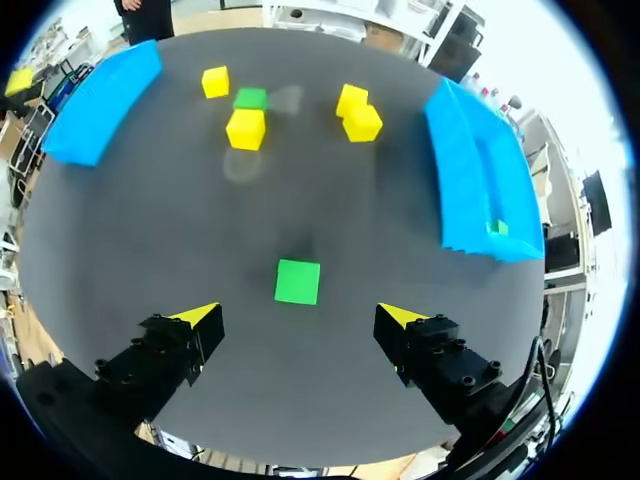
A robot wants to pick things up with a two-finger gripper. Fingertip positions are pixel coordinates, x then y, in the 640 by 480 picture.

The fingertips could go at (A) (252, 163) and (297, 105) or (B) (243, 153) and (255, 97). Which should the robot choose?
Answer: B

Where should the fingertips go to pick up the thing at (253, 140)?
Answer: [[225, 123], [276, 121]]

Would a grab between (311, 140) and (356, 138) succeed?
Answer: No

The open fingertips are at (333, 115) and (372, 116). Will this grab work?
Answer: Yes

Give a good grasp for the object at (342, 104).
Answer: [[320, 100], [376, 108]]

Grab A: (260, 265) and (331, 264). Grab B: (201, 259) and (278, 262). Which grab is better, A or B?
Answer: A

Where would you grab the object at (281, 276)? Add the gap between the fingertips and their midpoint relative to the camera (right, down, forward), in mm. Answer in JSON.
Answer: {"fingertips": [[265, 279], [327, 283]], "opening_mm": 50, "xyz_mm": [-9, 38, 165]}

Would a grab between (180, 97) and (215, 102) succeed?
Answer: No

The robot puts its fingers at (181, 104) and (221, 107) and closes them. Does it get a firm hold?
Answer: No

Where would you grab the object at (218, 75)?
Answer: [[199, 90], [237, 82]]

